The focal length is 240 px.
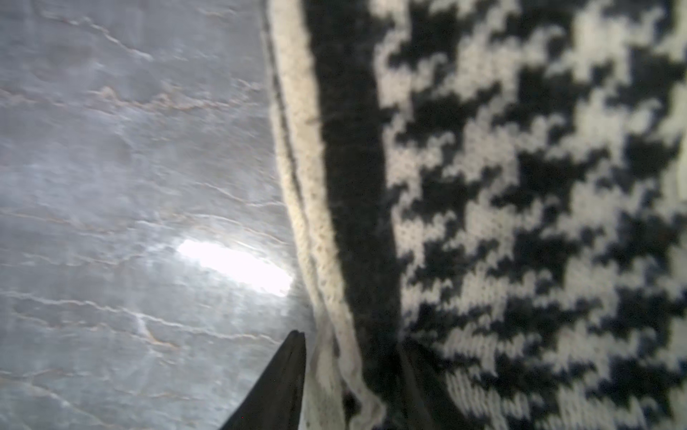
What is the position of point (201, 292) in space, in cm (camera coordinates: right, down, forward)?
(-6.2, 3.3, 10.7)

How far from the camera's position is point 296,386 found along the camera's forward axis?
8.4cm

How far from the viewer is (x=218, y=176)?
102 millimetres

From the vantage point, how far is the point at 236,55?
0.098 meters

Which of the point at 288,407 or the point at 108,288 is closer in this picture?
the point at 288,407

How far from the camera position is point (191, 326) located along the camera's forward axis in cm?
10.8

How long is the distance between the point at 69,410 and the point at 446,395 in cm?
16.7

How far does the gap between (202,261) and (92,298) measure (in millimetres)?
53

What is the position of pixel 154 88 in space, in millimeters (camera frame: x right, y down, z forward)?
(-78, -48, 100)

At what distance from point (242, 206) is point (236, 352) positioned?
6.2 centimetres

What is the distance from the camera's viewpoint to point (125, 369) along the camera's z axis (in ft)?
0.360

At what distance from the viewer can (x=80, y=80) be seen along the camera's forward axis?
100mm

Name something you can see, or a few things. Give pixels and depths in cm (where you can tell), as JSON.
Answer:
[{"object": "houndstooth scarf", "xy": [520, 186]}, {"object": "tabletop", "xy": [111, 167], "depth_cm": 10.3}]

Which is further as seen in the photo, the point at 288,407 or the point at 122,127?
the point at 122,127

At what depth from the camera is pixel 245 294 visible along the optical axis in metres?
0.107

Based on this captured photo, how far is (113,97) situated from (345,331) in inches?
5.12

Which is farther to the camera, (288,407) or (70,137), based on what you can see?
(70,137)

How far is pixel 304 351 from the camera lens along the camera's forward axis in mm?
93
